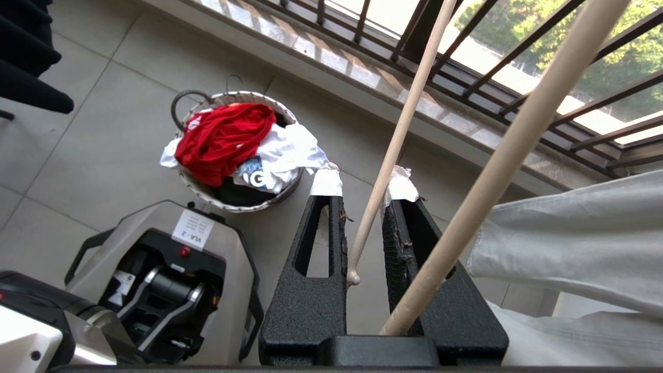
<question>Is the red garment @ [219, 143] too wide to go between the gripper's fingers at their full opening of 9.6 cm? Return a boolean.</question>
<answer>true</answer>
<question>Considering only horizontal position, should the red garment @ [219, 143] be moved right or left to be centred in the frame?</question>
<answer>right</answer>
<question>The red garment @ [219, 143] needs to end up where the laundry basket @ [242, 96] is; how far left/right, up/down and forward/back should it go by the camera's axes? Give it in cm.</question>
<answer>3.2 right, 15.4 up, 11.0 forward</answer>
